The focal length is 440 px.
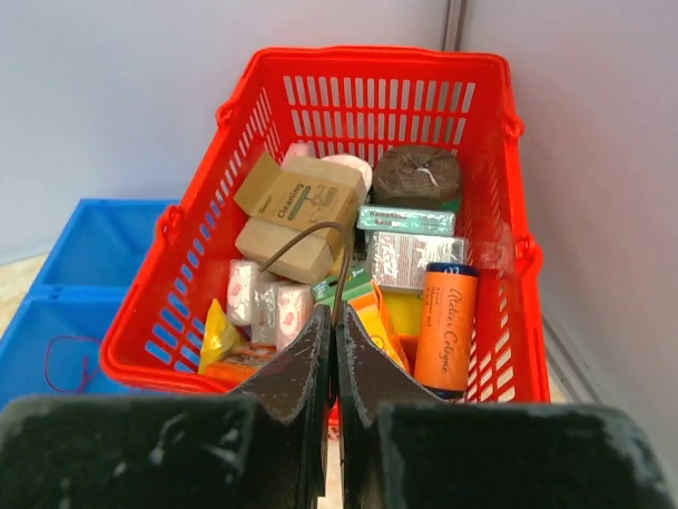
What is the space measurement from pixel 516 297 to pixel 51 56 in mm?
571

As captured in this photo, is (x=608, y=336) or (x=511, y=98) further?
(x=608, y=336)

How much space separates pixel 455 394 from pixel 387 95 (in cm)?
38.0

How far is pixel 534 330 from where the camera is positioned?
11.86 inches

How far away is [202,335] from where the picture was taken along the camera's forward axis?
0.431 meters

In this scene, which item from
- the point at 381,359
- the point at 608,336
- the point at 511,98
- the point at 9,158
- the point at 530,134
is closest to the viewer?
the point at 381,359

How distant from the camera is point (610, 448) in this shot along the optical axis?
0.104 ft

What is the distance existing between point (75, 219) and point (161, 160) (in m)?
0.148

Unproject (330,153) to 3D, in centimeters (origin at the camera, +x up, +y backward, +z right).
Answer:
(15.2, -65.6, -1.3)

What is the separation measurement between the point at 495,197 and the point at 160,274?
1.059 feet

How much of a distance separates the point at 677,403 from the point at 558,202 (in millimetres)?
244

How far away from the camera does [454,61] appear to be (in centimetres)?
52.5

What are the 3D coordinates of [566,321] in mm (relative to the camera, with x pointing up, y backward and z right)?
(-88, -568, 300)

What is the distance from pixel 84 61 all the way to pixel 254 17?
0.213m

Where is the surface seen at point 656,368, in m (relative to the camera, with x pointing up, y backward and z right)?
(-0.117, -0.440, 0.327)

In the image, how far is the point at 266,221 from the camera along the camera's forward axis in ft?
1.660

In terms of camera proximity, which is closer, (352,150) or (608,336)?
(608,336)

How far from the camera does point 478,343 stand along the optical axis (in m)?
0.430

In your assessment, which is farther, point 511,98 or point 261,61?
point 261,61

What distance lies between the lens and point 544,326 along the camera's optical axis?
57.8 cm

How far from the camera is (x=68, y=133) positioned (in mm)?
583

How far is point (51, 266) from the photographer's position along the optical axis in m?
0.539

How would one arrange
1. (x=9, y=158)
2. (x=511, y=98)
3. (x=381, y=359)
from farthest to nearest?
(x=9, y=158) > (x=511, y=98) > (x=381, y=359)
